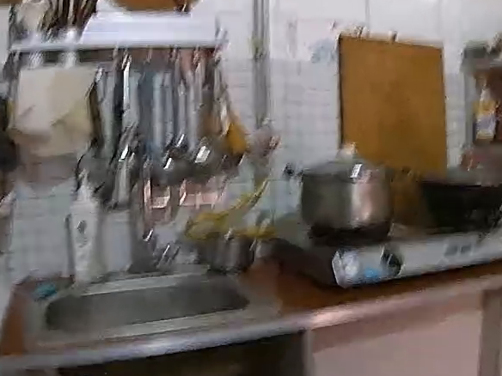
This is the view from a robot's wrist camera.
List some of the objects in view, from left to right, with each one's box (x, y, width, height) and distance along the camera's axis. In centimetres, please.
stainless steel sink: [36, 273, 226, 69]; 106.5 cm
white plastic bottle: [66, 173, 41, 109]; 127.0 cm
silver cooking pot: [299, 146, 93, 91]; 126.9 cm
wooden cutting board: [339, 35, 108, 138]; 171.3 cm

